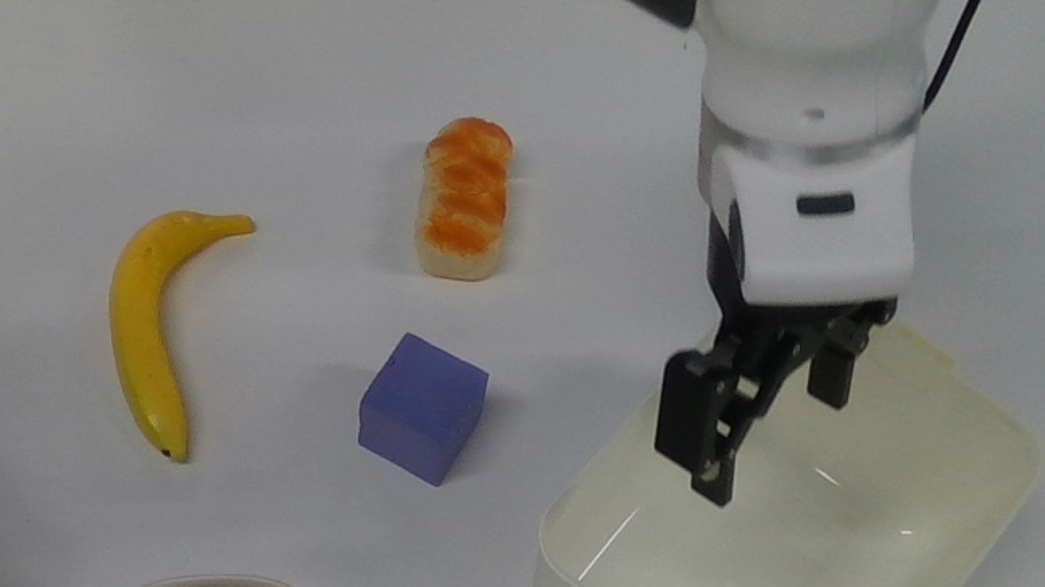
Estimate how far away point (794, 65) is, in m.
0.54
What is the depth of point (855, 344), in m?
0.72
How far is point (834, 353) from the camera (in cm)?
73.9
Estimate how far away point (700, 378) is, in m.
0.65
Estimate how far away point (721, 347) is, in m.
0.66
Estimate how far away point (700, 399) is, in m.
0.66
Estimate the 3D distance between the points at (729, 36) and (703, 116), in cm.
4.7
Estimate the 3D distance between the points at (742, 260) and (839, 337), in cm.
15.2
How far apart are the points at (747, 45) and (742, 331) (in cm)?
14.7
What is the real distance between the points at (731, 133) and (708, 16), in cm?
4.6
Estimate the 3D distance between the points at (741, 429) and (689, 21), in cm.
20.0
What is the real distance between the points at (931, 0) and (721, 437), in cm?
22.6
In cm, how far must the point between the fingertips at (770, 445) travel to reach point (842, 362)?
5.6
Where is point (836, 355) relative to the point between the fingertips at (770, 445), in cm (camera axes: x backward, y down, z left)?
1.2, -4.6, -3.1
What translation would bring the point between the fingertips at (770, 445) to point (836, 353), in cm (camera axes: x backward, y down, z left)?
1.2, -4.7, -3.1
